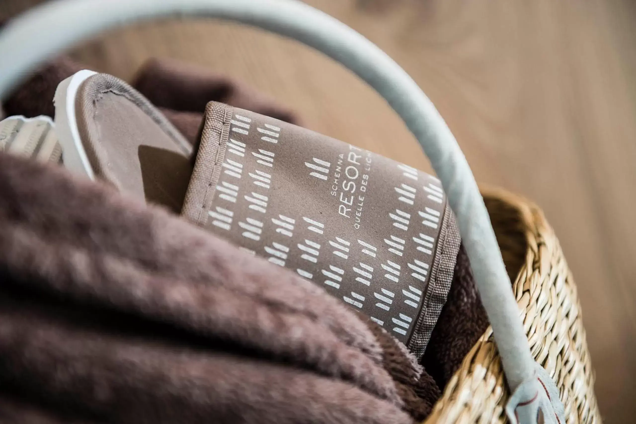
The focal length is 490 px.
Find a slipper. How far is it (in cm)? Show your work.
Location: (278, 198)
Edge pixels: (55, 100), (453, 274)
Span in the image = √((453 - 55)² + (274 - 100)²) = 434 px
Actual span ≈ 21.0 cm
Depth = focal length · actual span / span in the image = 490 · 21.0 / 434 = 23.7 cm
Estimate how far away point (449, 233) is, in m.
0.248
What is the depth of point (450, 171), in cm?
17.0
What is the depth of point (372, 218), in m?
0.240
